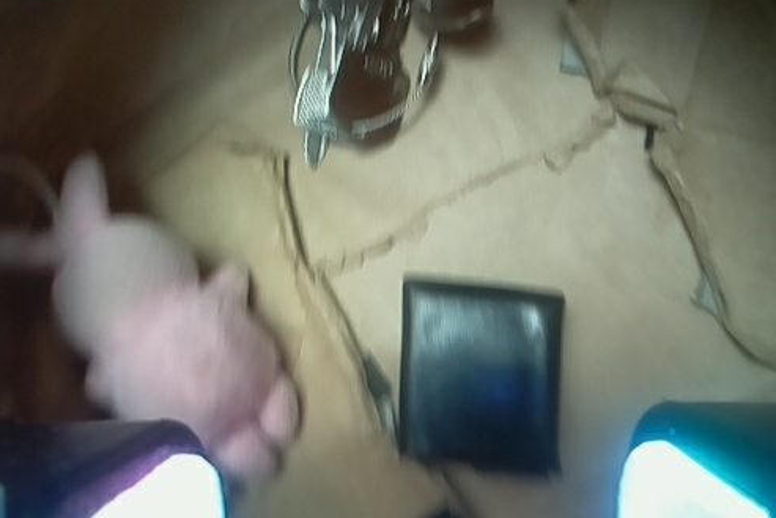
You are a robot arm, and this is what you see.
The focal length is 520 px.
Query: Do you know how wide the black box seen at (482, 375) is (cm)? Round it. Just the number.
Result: 4
